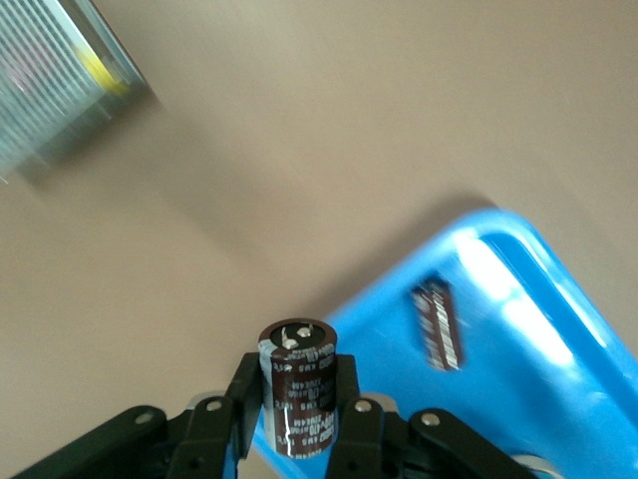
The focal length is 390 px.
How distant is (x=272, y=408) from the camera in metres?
0.146

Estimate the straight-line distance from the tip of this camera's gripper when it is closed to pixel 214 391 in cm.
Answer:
19.8

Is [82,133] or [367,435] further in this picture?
[82,133]

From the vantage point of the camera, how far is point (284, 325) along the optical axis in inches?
6.21

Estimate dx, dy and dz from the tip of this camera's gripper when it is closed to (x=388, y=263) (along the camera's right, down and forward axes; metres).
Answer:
(0.061, -0.047, 0.132)

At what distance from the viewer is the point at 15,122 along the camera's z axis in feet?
0.848

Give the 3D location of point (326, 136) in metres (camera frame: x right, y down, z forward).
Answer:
(0.003, -0.078, 0.281)

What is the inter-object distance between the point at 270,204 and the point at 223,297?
8.6 cm

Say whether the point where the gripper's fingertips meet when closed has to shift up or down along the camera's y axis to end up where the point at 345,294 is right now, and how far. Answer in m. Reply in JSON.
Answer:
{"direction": "up", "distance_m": 0.022}

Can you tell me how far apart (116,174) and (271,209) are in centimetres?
12.5

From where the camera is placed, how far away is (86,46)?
0.243 meters

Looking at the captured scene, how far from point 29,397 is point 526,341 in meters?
0.430

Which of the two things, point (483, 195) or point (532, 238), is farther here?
point (483, 195)

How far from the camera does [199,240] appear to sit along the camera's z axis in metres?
0.304

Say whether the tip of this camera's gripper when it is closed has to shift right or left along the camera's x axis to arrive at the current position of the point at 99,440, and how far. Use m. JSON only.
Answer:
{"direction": "left", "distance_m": 0.047}

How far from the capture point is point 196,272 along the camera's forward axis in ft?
1.017

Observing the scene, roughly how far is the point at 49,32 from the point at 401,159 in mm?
245

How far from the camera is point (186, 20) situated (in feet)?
0.892

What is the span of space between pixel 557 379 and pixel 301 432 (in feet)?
0.822

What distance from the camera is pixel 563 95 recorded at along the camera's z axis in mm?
263

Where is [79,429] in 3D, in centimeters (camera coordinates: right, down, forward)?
(-22.1, 16.9, 34.9)

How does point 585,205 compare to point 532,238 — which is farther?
point 585,205

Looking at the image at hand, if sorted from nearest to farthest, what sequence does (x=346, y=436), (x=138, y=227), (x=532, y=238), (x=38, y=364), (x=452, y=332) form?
(x=346, y=436)
(x=532, y=238)
(x=452, y=332)
(x=138, y=227)
(x=38, y=364)

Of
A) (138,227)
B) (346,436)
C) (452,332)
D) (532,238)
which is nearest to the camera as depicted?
(346,436)

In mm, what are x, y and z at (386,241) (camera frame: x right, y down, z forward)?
(48, -1, 293)

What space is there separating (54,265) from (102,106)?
14.2 cm

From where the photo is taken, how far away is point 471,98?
26.8 centimetres
